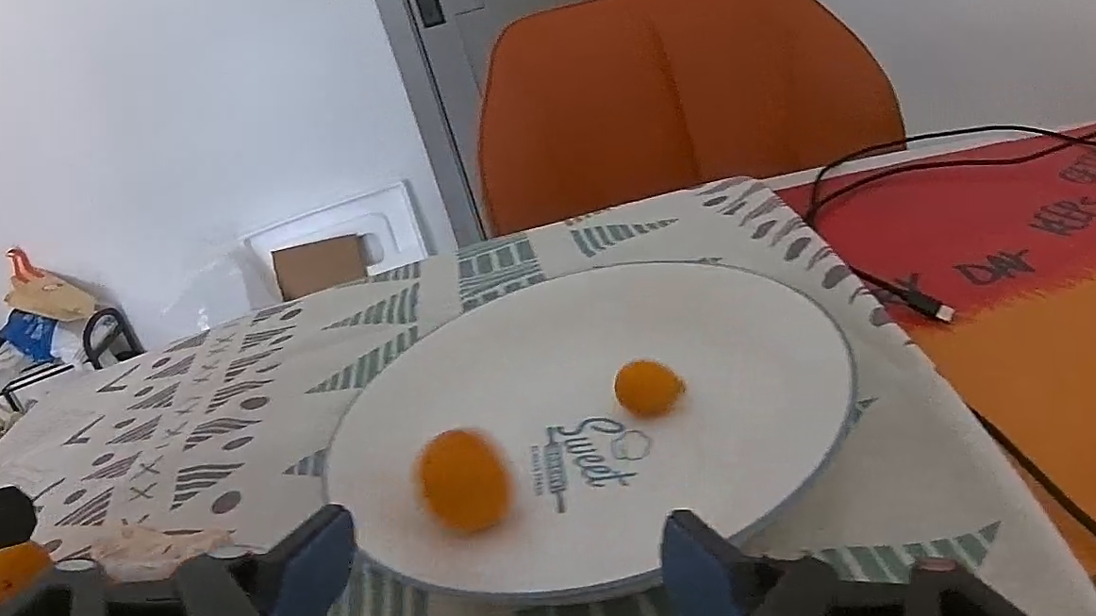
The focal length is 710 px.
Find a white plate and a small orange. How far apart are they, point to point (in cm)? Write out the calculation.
White plate: pixel (523, 369), depth ≈ 33.3 cm
Small orange: pixel (460, 471), depth ≈ 24.9 cm
Offset across the image ≈ 4.2 cm
Depth offset = 33.3 - 24.9 = 8.4 cm
Distance = √(offset across the image² + depth offset²) = √(4.2² + 8.4²) = 9.4 cm
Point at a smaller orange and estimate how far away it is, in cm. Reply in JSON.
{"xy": [14, 569], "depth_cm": 27.6}
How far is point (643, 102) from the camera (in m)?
0.74
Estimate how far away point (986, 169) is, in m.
0.43
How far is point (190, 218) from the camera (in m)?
1.73
